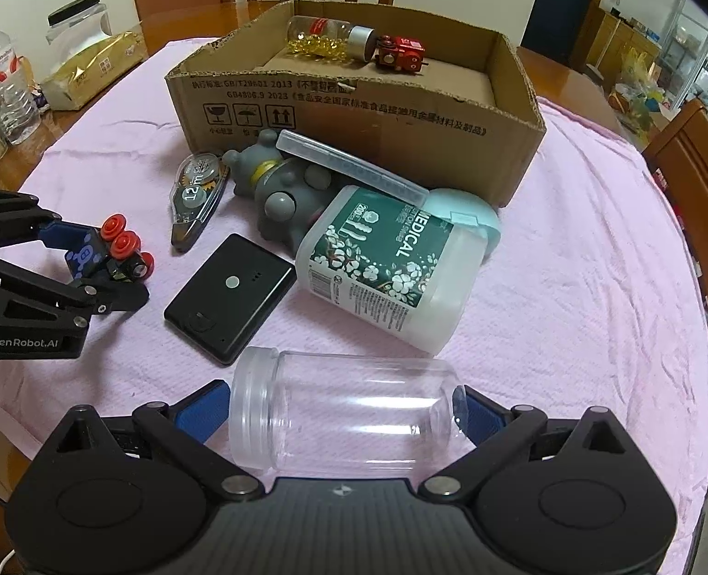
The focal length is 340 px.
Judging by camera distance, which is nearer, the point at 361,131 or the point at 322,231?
the point at 322,231

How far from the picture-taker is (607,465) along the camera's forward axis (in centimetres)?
5.0

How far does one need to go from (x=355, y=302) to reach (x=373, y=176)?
6.8cm

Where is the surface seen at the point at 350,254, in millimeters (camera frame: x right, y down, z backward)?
(-2, -15, -156)

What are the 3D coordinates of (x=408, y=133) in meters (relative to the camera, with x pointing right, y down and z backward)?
(0.034, -0.093, -0.192)

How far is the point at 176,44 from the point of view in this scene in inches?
14.61

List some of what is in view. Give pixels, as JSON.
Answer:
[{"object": "clear plastic jar", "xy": [345, 409]}, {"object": "clear slim case", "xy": [348, 165]}]

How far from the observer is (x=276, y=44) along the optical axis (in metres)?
0.305

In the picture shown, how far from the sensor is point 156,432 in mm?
69

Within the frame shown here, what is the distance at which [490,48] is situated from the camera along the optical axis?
1.002 feet

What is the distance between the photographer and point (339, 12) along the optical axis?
306mm

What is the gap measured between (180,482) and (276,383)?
0.063 meters

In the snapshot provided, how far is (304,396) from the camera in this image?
11.2 centimetres

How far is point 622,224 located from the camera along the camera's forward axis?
9.60 inches

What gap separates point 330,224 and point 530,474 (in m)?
0.137

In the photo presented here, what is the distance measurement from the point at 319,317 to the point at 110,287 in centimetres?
11.6

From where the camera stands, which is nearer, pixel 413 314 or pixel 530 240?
pixel 413 314

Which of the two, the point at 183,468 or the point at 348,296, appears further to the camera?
the point at 348,296
